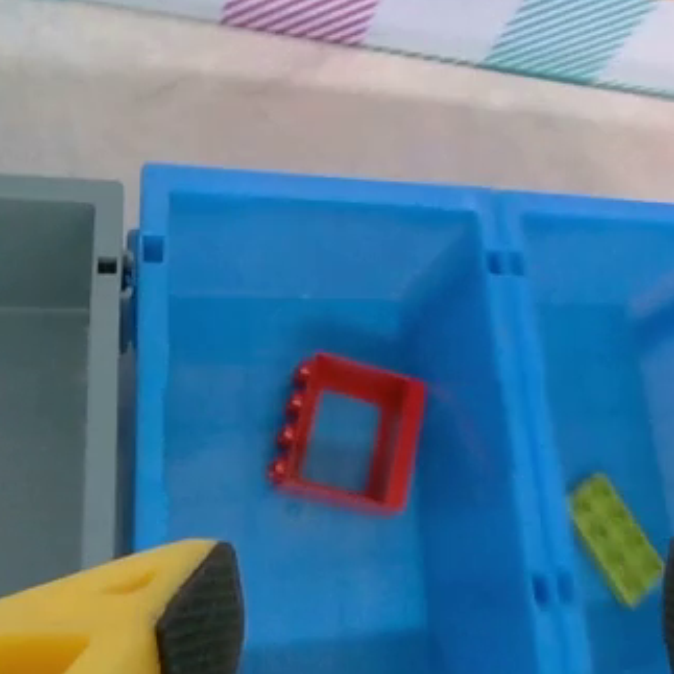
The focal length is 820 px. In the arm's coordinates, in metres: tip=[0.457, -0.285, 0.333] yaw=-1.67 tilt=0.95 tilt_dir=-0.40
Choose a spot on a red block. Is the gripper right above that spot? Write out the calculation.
Red block: at (399, 395)
Where the gripper would land: (175, 636)
Error right in the image: about 0.091 m
Error up in the image: about 0.111 m
Image right, in the arm's axes = (cos(yaw), sin(yaw)) = (cos(-1.67), sin(-1.67)) = (-0.099, -0.995)
Image up, in the arm's axes = (-sin(yaw), cos(yaw)) = (0.995, -0.099)
Move = error right * image right + error up * image up = 0.091 * (-0.099, -0.995) + 0.111 * (0.995, -0.099) = (0.101, -0.102) m
New position = tip + move = (0.457, -0.285) + (0.101, -0.102) = (0.558, -0.387) m
Length of the move = sqrt(0.101^2 + (-0.102)^2) = 0.144 m
Lined up (within 0.02 m)? 0.144 >= 0.02, so no
